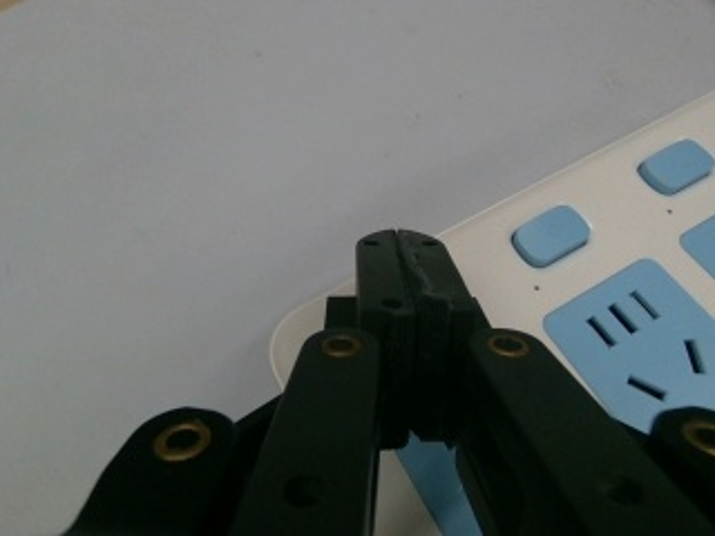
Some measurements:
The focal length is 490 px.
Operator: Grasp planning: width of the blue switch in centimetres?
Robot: 1.2
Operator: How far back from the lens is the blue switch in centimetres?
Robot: 11.8
